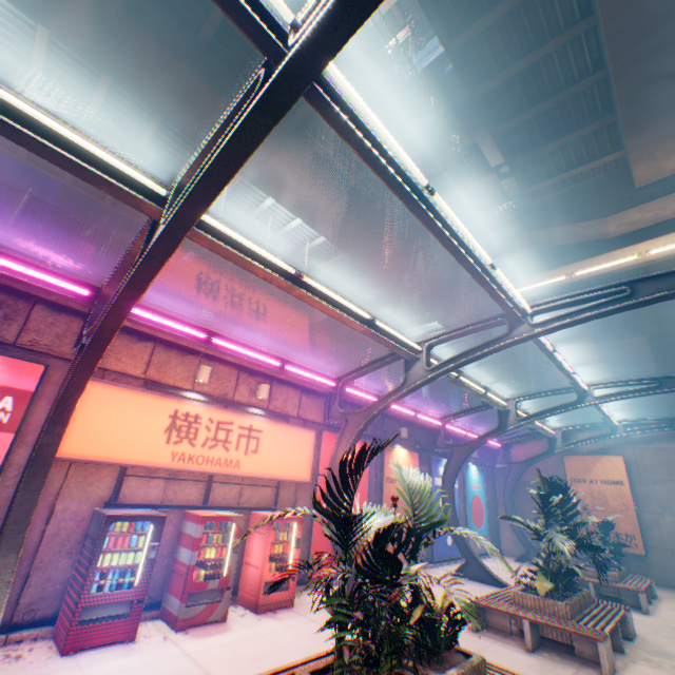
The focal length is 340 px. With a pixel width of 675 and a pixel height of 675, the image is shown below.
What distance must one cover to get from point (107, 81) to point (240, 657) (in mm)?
16968

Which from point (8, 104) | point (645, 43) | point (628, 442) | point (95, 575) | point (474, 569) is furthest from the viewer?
point (628, 442)

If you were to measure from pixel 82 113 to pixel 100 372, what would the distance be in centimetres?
1160

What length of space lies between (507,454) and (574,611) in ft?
48.4

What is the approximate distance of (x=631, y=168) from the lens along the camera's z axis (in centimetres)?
1177

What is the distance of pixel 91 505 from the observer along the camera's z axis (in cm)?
689

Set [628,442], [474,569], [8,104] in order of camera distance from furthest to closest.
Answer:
1. [628,442]
2. [474,569]
3. [8,104]

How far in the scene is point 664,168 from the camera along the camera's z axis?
11.7 metres

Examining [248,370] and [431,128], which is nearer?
[248,370]

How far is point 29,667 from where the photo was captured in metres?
5.05

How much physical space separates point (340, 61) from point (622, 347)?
20663 millimetres

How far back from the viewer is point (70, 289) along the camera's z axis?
21.7ft

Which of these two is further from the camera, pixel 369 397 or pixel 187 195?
pixel 369 397

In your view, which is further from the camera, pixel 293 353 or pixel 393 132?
pixel 393 132

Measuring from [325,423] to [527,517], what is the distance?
15.7m

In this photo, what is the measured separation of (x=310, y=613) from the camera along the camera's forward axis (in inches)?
321

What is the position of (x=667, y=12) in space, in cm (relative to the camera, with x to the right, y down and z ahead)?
(785, -775, 804)

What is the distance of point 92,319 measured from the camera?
6641 millimetres

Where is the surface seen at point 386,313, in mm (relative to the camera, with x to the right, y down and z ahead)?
(3047, -1474, 20969)

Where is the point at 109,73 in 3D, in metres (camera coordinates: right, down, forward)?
(-7.04, -8.15, 10.41)

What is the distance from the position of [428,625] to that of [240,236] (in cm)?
639

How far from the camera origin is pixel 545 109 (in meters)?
11.5

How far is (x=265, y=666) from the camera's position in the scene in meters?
5.68
